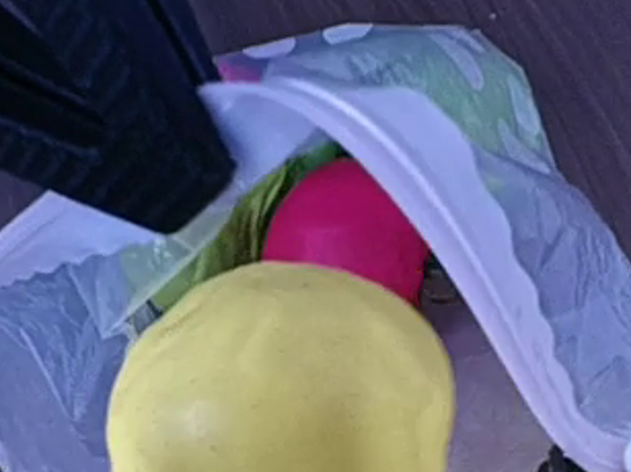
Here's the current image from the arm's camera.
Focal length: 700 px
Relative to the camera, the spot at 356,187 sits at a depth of 27.1 cm.
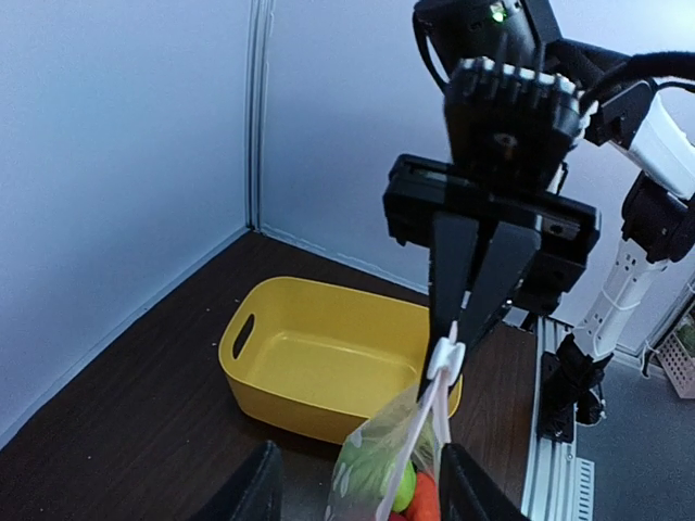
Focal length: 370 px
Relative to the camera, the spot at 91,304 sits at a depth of 50.1 cm.
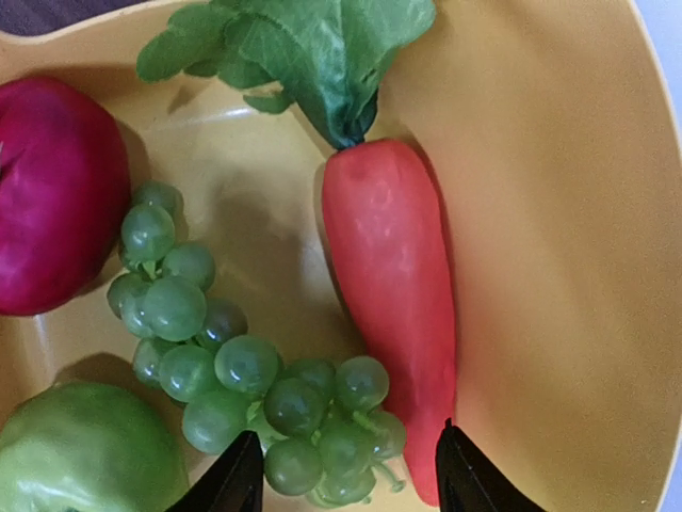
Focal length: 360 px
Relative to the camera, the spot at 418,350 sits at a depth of 12.3 cm.
